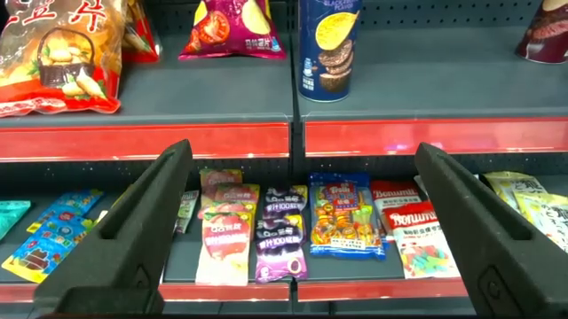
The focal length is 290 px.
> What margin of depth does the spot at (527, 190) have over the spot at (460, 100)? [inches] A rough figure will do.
16 in
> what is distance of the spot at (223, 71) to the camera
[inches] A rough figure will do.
17 in
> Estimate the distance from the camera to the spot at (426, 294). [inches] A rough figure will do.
25 in
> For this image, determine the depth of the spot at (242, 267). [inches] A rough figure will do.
25 in
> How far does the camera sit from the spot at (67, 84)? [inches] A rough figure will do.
13 in
